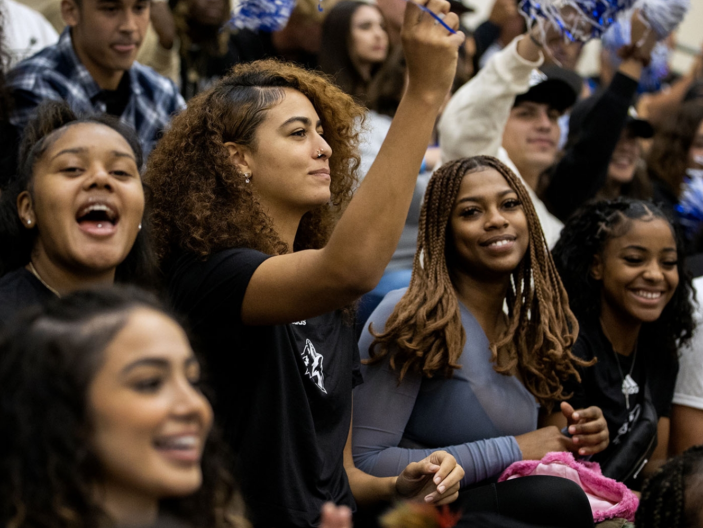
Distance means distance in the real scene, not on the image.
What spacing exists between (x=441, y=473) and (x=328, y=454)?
0.30 meters

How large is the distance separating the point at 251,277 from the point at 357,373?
726 mm

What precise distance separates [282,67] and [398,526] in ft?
5.24

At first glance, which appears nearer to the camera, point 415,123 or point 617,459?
point 415,123

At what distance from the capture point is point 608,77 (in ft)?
25.8

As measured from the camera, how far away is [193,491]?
6.23 feet

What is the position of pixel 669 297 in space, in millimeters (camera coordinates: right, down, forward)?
(1173, 124, 3950)

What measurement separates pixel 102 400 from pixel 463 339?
181 centimetres

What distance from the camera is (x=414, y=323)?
3342 millimetres

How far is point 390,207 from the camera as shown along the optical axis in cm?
231

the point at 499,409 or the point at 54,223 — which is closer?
the point at 54,223

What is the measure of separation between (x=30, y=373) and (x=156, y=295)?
0.74 m

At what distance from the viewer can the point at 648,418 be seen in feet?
12.4

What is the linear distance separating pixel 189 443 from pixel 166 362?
0.46 ft

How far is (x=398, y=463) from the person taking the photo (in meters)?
3.16

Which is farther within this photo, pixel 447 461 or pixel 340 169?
pixel 340 169

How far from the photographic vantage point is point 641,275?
387 centimetres

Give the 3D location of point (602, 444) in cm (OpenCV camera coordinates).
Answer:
(79, 57, 338)

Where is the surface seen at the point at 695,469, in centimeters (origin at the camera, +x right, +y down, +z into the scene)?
(94, 56, 293)

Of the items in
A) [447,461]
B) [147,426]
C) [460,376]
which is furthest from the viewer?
[460,376]

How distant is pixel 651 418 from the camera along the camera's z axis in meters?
3.78

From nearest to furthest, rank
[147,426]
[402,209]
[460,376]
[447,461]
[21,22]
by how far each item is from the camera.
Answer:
1. [147,426]
2. [402,209]
3. [447,461]
4. [460,376]
5. [21,22]

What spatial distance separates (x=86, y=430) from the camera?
171 cm
